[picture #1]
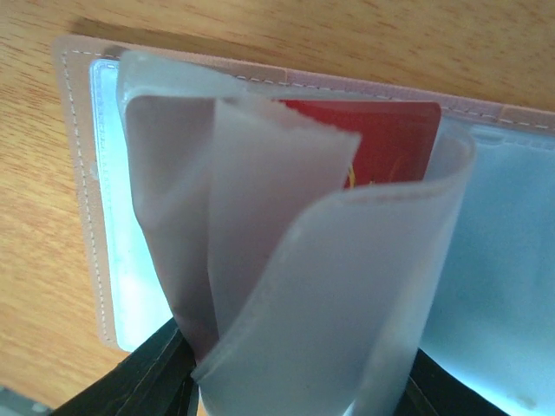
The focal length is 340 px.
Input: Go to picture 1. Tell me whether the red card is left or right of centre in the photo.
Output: right
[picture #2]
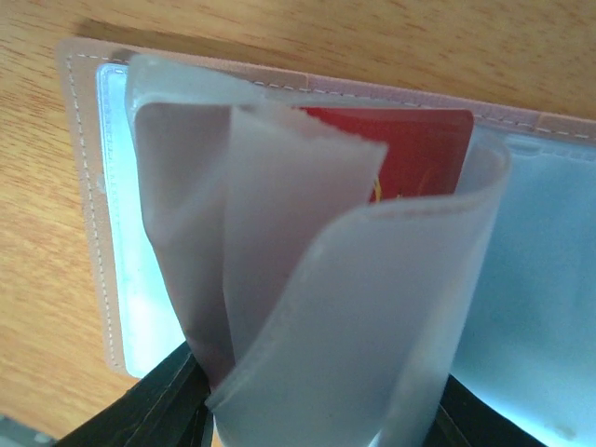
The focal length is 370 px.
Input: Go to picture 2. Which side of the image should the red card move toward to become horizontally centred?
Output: left
